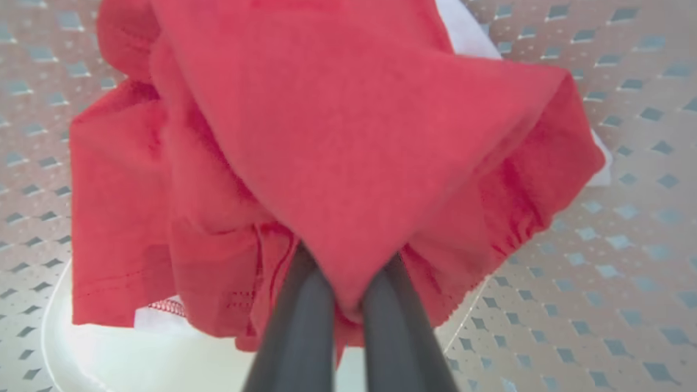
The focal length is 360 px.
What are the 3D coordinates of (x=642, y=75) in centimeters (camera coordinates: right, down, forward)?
(9.1, -3.7, 10.4)

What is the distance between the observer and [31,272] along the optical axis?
0.559 feet

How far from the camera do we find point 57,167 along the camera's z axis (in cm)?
15.3

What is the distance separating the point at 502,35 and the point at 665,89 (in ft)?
0.181

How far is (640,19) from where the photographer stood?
9.2cm

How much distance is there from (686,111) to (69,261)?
269mm

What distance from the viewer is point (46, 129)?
136 millimetres

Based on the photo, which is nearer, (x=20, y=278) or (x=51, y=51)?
(x=51, y=51)

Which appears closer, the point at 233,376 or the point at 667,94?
the point at 667,94

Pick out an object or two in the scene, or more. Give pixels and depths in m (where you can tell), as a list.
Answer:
- perforated basket wall (625, 245): 0.122 m
- red clothing (330, 100)

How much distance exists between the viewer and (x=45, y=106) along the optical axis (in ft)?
0.424

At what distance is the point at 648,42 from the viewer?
95 mm

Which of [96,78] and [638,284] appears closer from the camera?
[638,284]

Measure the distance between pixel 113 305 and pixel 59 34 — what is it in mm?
122

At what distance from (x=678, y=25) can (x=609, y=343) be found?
0.098 meters

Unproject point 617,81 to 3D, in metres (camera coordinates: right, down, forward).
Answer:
(0.089, -0.038, 0.111)

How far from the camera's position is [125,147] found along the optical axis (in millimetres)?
142

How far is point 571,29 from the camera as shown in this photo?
0.108 m
